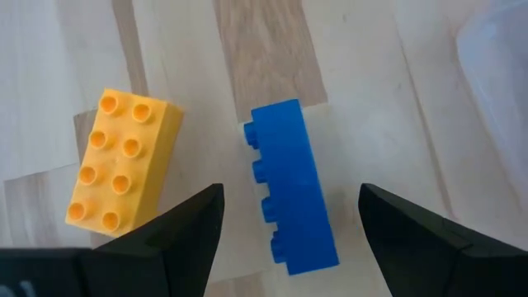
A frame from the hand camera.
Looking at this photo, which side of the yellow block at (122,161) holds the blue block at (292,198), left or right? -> Right
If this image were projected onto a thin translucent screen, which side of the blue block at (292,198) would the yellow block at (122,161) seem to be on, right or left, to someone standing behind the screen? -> Right
